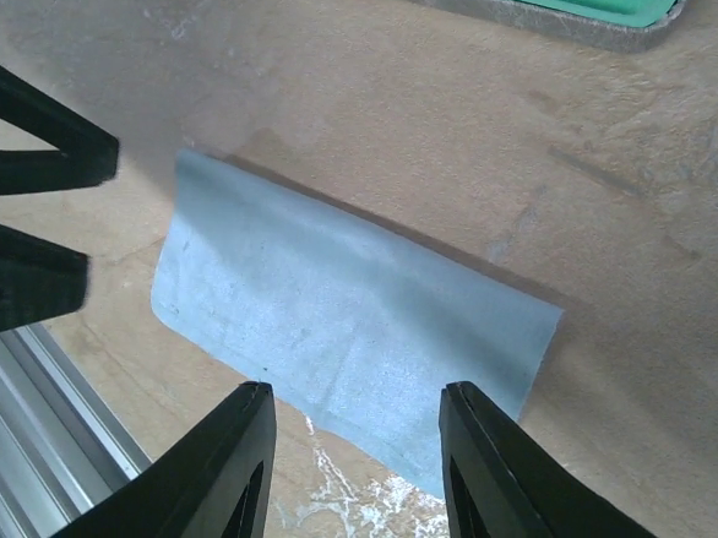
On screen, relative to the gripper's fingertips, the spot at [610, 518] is lower.
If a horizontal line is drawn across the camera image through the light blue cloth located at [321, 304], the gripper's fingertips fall below it.
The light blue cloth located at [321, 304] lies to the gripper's left.
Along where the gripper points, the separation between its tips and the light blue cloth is 63 mm.
